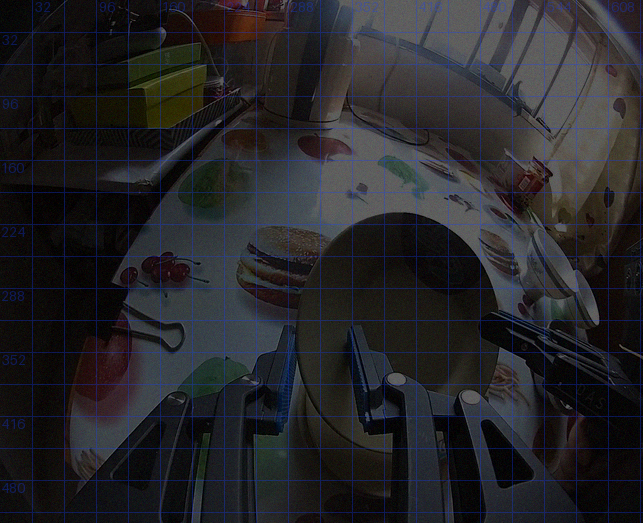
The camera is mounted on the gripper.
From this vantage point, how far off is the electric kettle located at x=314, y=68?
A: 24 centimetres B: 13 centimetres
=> A: 24 centimetres
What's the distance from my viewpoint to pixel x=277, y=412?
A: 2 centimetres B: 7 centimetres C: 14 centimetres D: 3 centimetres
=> B: 7 centimetres
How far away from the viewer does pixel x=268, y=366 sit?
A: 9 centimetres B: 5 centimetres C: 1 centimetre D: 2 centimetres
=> A: 9 centimetres
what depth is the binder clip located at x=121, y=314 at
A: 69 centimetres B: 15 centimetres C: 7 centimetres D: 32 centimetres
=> B: 15 centimetres
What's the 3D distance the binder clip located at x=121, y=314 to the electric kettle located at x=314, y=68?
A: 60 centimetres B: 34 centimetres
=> B: 34 centimetres
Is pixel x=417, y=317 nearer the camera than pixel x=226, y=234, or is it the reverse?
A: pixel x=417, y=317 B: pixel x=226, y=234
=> A: pixel x=417, y=317
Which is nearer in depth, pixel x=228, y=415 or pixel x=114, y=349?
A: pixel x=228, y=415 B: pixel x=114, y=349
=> A: pixel x=228, y=415
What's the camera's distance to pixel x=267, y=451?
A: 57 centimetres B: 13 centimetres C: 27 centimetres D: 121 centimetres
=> B: 13 centimetres
